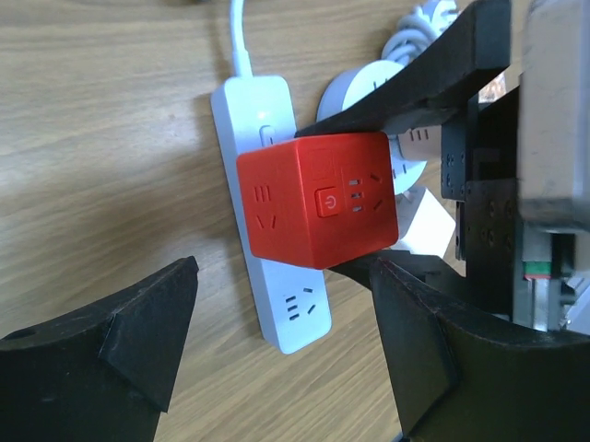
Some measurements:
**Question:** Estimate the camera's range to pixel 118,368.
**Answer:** It's 0.09 m away.

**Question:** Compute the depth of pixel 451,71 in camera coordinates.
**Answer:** It's about 0.11 m away.

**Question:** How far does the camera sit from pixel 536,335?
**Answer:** 0.07 m from the camera.

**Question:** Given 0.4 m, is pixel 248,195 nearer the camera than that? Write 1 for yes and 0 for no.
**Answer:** 1

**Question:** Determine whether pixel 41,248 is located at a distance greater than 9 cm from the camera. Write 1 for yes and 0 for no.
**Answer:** 1

